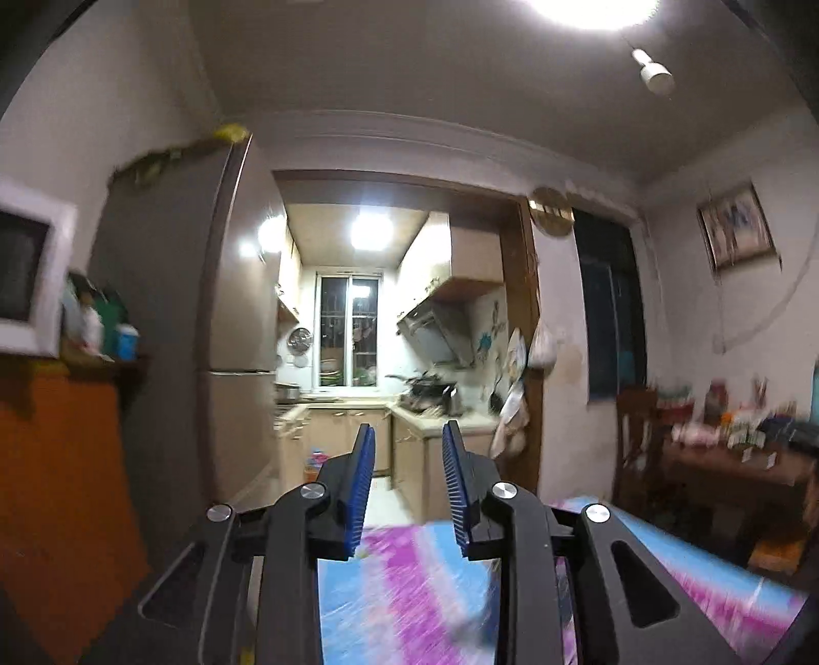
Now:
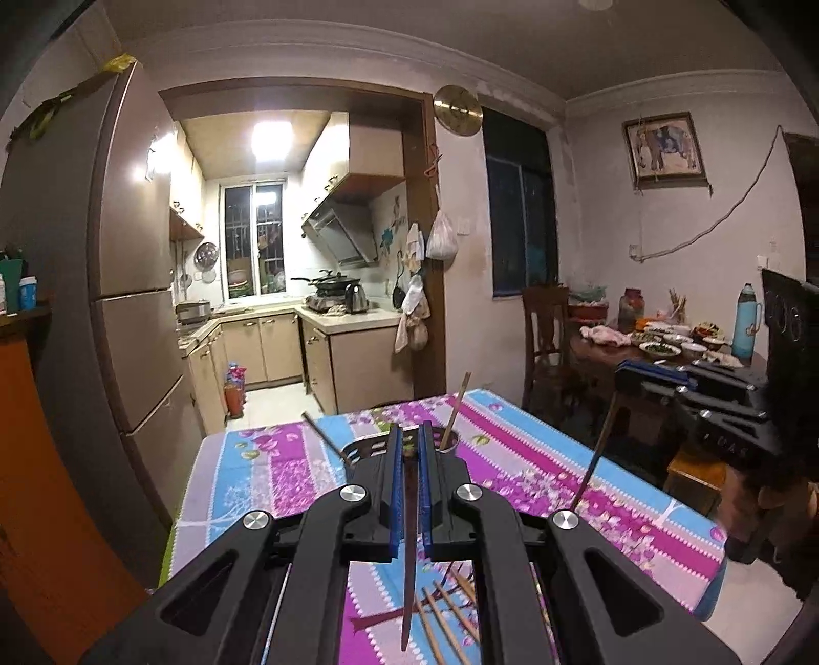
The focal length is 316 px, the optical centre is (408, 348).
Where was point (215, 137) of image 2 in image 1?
[316, 225]
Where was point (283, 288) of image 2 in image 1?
[374, 383]
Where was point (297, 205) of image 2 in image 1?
[393, 302]
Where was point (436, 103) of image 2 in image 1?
[531, 205]
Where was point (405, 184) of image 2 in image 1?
[504, 290]
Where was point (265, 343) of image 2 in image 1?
[354, 435]
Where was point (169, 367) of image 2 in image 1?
[263, 445]
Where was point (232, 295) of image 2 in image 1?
[322, 383]
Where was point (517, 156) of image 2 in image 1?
[605, 256]
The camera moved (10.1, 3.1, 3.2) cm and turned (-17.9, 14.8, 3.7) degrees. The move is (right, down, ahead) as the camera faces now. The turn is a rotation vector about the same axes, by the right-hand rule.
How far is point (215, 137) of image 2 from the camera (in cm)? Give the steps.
In image 1: (316, 225)
Lens distortion: too large to triangulate
Estimated depth: about 176.9 cm
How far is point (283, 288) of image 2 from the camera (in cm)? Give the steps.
In image 1: (374, 383)
Lens distortion: too large to triangulate
Estimated depth: about 340.4 cm
